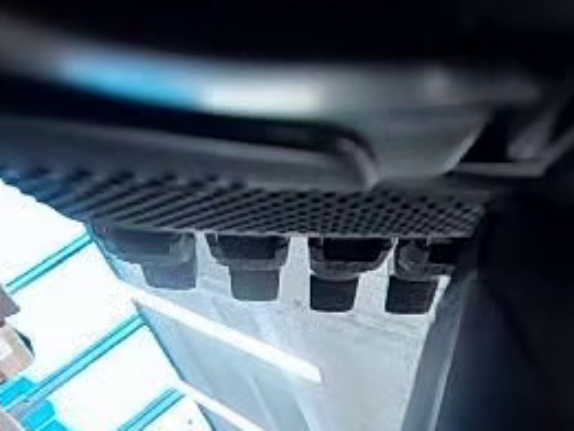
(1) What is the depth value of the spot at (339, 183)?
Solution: about 59 mm
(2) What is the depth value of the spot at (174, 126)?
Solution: about 54 mm
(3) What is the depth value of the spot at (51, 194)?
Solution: about 70 mm
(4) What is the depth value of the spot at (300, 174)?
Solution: about 57 mm
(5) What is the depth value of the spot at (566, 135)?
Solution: about 52 mm
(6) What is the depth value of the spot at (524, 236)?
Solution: about 56 mm
